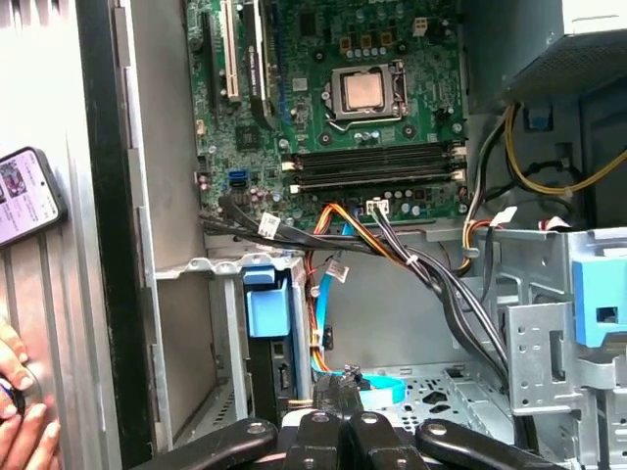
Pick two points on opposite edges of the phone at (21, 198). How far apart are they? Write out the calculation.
True span: about 7.9 cm
Endpoints: (4, 156), (35, 231)
Apparent span = sqrt((35 - 4)^2 + (231 - 156)^2) = 81 px
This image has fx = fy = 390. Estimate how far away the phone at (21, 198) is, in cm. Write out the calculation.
Distance from the camera = focal length * true span / apparent span = 390 * 7.9 / 81 = 38.0 cm
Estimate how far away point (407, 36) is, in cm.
34.4
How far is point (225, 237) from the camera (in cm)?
37.2
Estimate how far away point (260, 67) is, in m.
0.28
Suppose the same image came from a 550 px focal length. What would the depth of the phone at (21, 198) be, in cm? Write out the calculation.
Distance from the camera = focal length * true span / apparent span = 550 * 7.9 / 81 = 53.6 cm
